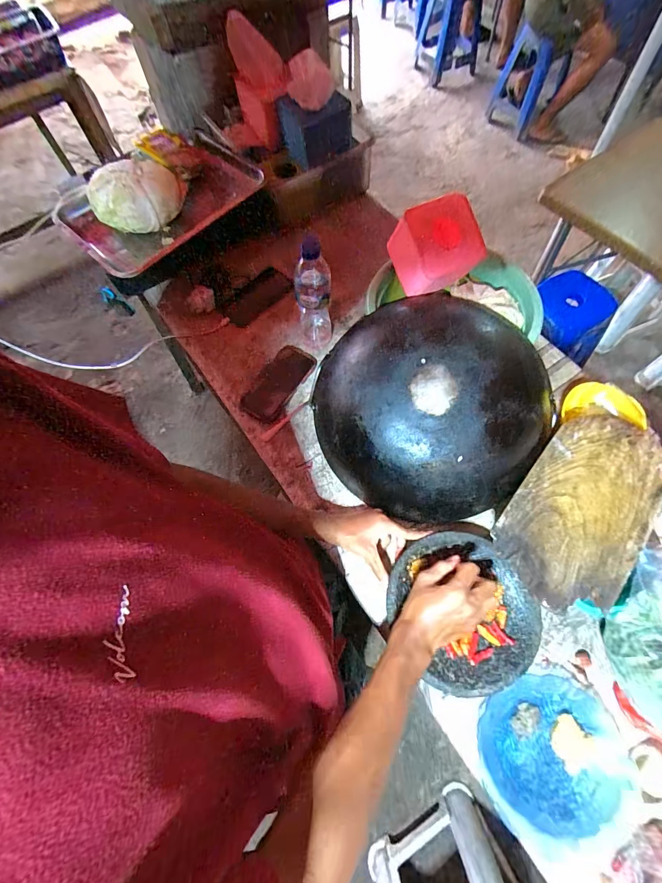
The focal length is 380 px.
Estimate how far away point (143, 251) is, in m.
0.723
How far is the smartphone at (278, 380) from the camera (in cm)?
75.6
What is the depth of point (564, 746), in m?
0.495
